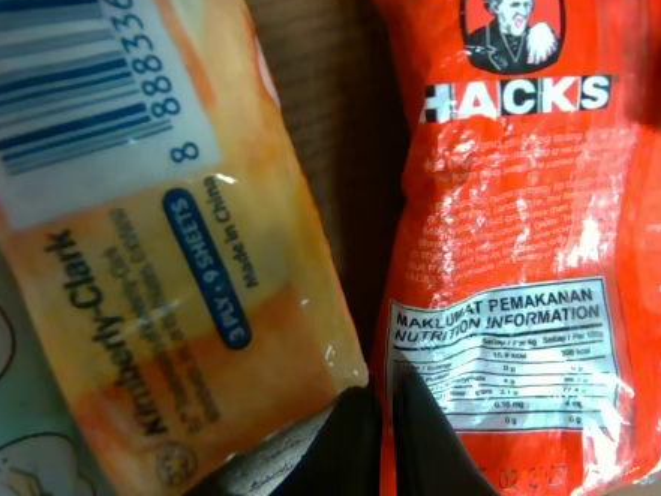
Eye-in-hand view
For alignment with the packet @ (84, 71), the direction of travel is left.
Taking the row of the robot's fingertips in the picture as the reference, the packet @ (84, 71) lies above it.
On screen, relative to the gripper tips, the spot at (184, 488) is lower.
